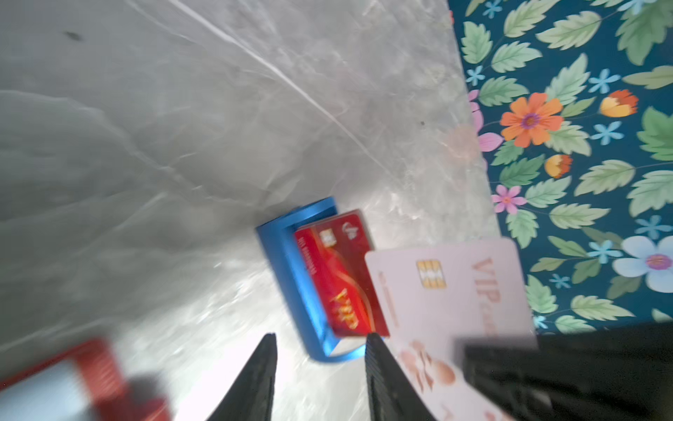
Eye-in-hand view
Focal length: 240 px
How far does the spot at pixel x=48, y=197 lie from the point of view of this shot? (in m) 0.112 metres
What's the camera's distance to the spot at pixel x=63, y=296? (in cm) 11.0 centimetres
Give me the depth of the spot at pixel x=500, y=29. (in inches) 17.0 inches
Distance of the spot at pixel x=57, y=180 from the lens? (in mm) 114 millimetres
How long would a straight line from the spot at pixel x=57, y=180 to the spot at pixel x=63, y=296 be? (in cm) 5.2 centimetres
